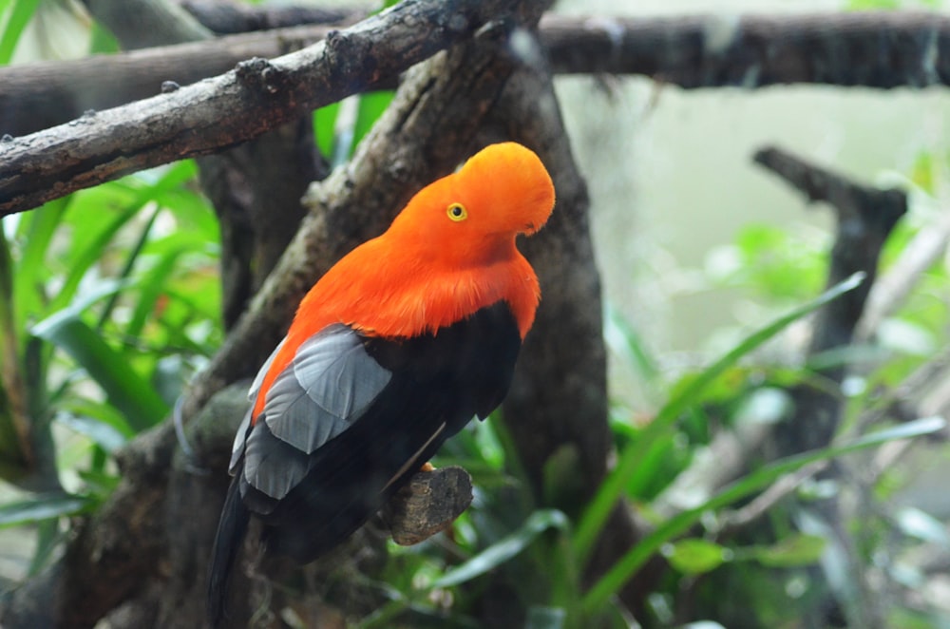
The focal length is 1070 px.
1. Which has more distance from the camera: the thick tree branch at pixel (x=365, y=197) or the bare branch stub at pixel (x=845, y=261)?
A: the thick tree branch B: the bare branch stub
B
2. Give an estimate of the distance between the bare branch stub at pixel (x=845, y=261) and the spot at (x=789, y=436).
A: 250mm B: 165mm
B
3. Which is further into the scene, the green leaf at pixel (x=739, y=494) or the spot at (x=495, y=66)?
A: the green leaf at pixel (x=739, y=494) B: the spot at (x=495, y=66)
A
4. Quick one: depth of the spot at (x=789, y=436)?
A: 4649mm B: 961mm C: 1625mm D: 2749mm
B
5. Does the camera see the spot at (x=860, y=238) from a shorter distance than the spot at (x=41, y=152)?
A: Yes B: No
B
